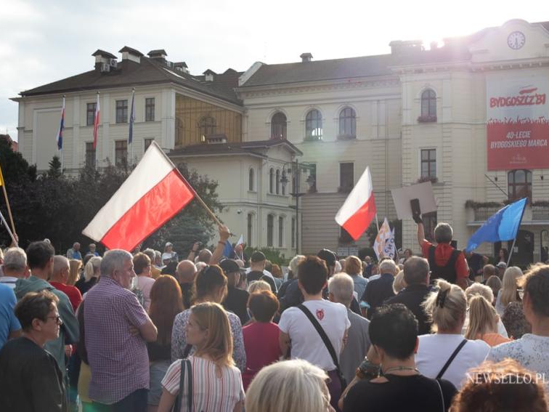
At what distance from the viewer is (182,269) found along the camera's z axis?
8767mm

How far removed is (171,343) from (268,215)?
154 ft

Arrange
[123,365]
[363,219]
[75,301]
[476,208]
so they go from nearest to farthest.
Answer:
[123,365] < [75,301] < [363,219] < [476,208]

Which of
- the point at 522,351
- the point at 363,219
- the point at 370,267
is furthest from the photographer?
the point at 370,267

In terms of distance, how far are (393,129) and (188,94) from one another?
1515cm

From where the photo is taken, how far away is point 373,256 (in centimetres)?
3453

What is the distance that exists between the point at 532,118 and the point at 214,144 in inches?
813

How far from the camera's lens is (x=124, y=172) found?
1761 inches

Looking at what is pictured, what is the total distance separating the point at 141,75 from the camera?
55781 mm

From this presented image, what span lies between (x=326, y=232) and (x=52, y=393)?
5291 centimetres

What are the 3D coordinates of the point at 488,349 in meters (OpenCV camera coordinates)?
(1.38, 0.93, 4.96)

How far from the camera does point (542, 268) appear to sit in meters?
4.15

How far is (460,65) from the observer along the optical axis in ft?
160

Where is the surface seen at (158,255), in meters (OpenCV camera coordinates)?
(-2.29, 0.98, 15.11)

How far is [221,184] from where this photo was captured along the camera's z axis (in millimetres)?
50790

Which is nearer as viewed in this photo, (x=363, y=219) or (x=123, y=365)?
(x=123, y=365)

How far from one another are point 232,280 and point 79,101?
2034 inches

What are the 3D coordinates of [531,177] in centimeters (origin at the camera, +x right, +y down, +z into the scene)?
(1605, -177, 4783)

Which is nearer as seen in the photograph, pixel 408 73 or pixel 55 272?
pixel 55 272

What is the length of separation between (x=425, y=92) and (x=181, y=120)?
17.8 metres

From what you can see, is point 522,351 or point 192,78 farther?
point 192,78

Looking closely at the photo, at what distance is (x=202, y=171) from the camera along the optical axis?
51.8 m

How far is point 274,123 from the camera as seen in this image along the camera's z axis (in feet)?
195
